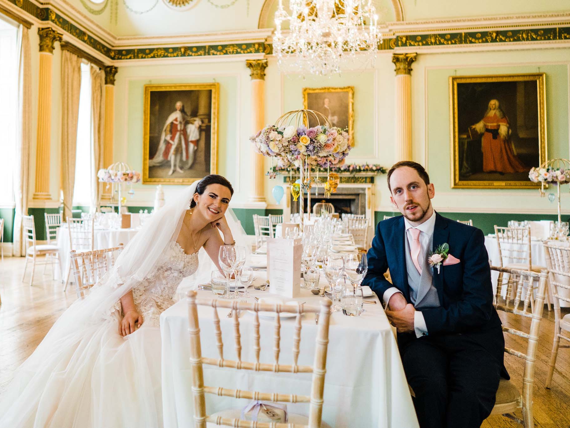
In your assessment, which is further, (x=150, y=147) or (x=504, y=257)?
(x=150, y=147)

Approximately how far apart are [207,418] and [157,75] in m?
9.82

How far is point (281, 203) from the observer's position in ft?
30.4

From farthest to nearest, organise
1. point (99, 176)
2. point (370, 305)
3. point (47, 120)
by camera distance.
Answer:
point (47, 120) > point (99, 176) > point (370, 305)

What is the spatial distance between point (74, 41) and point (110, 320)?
867 cm

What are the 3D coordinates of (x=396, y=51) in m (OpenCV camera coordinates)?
(2.55, -3.70, 8.82)

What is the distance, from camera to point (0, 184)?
25.2ft

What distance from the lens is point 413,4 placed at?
8.78 meters

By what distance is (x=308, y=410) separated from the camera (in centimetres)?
149

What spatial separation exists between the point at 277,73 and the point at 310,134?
7.15 m

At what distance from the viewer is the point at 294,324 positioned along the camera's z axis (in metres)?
1.46

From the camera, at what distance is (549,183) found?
324 inches

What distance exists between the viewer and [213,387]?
121 centimetres

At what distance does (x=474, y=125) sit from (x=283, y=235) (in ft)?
24.1

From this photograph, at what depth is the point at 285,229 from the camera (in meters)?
2.97

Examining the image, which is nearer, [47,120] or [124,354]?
[124,354]

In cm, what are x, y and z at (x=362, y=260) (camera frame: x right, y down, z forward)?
(38, 23, 190)

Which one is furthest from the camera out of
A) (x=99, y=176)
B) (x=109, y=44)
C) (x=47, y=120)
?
(x=109, y=44)

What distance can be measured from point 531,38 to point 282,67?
17.8ft

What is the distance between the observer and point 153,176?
9.61m

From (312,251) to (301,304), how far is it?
4.01 feet

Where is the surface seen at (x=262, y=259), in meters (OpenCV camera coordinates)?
(-0.18, 0.35, 2.95)

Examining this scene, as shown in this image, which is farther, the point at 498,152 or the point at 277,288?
the point at 498,152
